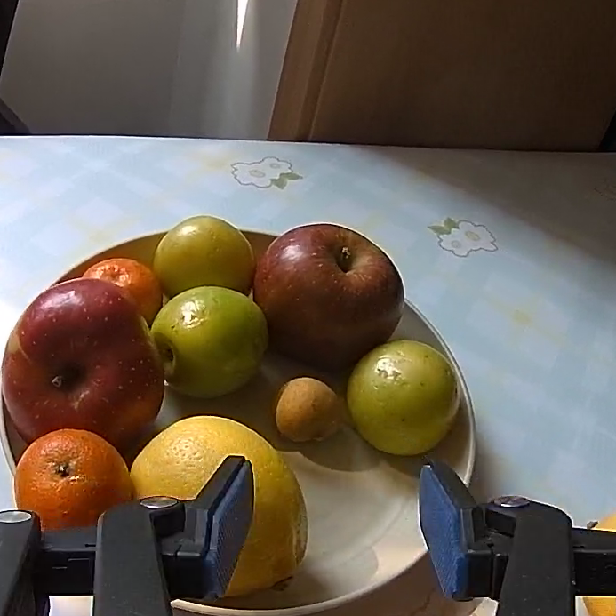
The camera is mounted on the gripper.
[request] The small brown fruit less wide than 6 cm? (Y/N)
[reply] Y
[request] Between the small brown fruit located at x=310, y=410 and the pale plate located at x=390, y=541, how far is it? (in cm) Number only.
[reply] 6.0
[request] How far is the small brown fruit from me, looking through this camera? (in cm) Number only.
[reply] 25.9
